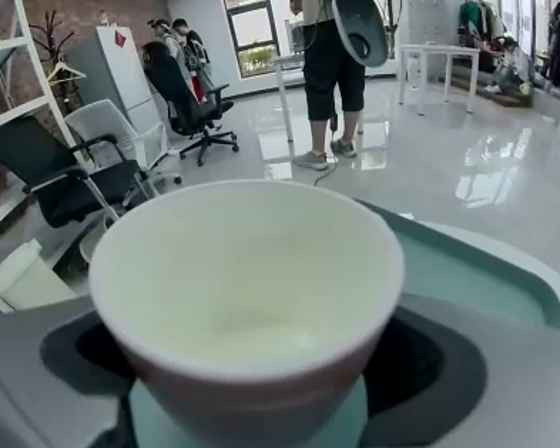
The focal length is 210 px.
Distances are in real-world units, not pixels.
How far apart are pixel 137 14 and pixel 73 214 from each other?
3550mm

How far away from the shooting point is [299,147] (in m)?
1.871

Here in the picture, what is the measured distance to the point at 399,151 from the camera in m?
1.619

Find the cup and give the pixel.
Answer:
[250,298]

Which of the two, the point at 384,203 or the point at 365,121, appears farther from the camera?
the point at 365,121

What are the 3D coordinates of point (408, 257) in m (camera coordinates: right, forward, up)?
(0.114, 0.186, -0.032)

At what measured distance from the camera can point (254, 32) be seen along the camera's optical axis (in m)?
3.303

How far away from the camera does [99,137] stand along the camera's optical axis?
987mm

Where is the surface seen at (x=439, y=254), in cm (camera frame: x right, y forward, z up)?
(14.4, 18.0, -3.2)

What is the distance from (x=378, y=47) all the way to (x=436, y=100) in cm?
233.1

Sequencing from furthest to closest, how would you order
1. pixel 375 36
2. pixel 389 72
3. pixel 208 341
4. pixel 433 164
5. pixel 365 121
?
1. pixel 389 72
2. pixel 365 121
3. pixel 433 164
4. pixel 375 36
5. pixel 208 341

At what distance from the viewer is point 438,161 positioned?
1446 mm

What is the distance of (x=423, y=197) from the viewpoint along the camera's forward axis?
1.223m

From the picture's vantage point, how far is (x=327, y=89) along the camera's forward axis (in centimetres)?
122.0

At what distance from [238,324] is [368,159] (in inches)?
69.09

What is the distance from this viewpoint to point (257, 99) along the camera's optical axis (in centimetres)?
362.7

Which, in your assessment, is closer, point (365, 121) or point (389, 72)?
point (365, 121)

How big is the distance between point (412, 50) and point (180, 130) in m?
2.664
